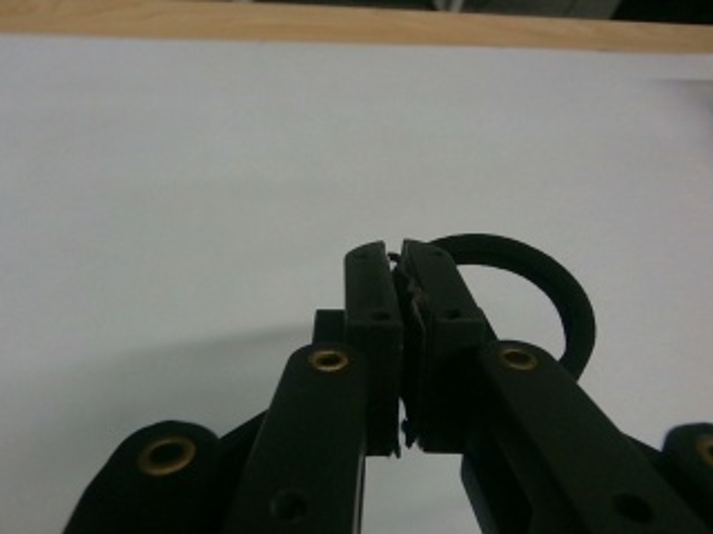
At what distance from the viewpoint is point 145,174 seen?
250 mm

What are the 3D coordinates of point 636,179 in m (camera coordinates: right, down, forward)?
(0.189, -0.059, 0.329)

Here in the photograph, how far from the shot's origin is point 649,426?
0.216 meters

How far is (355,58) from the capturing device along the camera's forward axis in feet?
1.163

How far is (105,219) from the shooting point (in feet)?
0.749

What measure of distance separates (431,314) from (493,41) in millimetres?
448

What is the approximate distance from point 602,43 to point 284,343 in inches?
18.94

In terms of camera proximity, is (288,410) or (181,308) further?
(181,308)

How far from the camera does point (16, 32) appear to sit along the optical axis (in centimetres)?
33.0

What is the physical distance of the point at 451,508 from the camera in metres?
0.180

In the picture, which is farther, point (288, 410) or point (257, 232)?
point (257, 232)

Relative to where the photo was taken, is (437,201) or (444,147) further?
(444,147)

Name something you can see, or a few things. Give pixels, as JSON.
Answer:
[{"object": "black rubber ring", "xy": [533, 292]}]

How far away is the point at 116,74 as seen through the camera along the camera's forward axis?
0.294 m

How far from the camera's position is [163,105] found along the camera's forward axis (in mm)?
286

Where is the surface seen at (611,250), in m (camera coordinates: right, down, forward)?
(0.147, -0.010, 0.281)

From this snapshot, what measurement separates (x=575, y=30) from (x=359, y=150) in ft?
1.163

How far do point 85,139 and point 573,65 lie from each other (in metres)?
0.379
